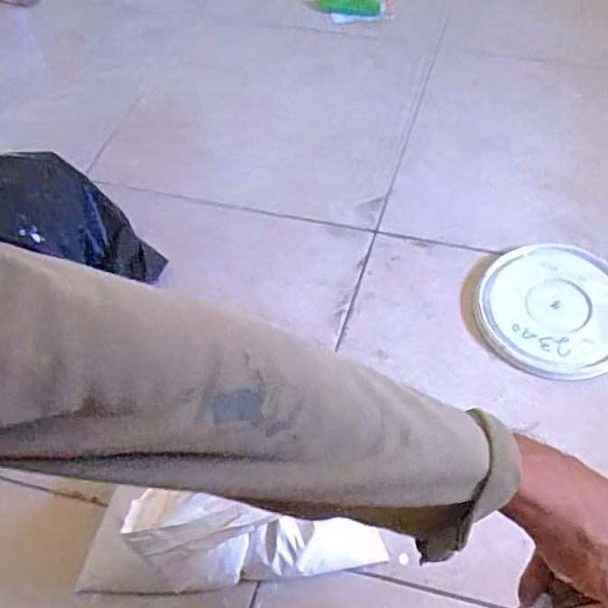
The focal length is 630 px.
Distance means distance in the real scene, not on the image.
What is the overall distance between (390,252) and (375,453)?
0.52 m

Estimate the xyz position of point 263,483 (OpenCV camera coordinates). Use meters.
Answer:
(-0.015, 0.073, 0.252)

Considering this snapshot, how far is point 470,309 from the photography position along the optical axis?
68.8cm

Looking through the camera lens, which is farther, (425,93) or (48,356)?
(425,93)

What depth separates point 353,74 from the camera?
1022mm

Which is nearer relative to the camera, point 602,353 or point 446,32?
point 602,353

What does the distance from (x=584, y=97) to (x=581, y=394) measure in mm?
467

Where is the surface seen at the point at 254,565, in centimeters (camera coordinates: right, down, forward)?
(-4.2, 22.7, 53.6)

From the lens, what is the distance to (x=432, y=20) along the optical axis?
102.0 centimetres

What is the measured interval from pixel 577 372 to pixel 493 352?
0.293 feet

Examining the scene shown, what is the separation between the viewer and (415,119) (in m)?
0.94

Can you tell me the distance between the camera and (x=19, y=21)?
1182 millimetres

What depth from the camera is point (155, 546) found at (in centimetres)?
48.7

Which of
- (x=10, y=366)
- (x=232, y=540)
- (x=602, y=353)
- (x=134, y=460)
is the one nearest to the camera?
(x=10, y=366)

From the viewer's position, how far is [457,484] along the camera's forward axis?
0.864ft

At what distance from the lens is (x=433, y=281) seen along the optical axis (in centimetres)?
72.2

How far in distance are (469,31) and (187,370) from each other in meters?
0.94

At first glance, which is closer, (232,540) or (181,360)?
(181,360)

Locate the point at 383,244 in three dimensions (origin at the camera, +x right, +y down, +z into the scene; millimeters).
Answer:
(100, -70, 772)

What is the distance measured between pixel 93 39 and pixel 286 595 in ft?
3.17

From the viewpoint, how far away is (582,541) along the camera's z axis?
0.29 meters

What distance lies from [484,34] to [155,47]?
52.5 cm

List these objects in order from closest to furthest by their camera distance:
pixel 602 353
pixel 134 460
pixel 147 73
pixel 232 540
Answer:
1. pixel 134 460
2. pixel 232 540
3. pixel 602 353
4. pixel 147 73
